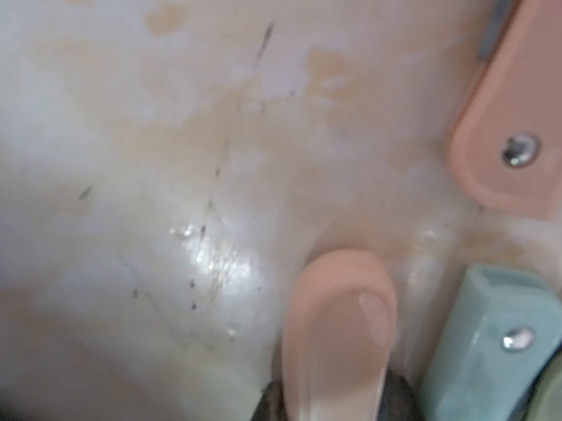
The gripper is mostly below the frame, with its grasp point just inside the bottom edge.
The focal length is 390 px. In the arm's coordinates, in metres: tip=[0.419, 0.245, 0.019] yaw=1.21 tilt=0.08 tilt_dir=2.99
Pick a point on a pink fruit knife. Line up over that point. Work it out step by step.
Pink fruit knife: at (339, 329)
Where the gripper would land: (338, 410)
Gap right in the picture ≈ 0.000 m
Gap up in the picture ≈ 0.028 m
Picture right, in the arm's axes = (cos(yaw), sin(yaw)) = (cos(1.21), sin(1.21)) = (0.353, 0.936)
Picture up, in the arm's axes = (-sin(yaw), cos(yaw)) = (-0.936, 0.353)
Move = gap right · picture right + gap up · picture up = 0.000 · (0.353, 0.936) + 0.028 · (-0.936, 0.353) = (-0.026, 0.010) m
Goal = tip + move = (0.419, 0.245) + (-0.026, 0.010) = (0.393, 0.255) m
Length of the move = √((-0.026)² + 0.010²) = 0.028 m
Already lined up (within 0.02 m)? 0.028 ≥ 0.02, so no
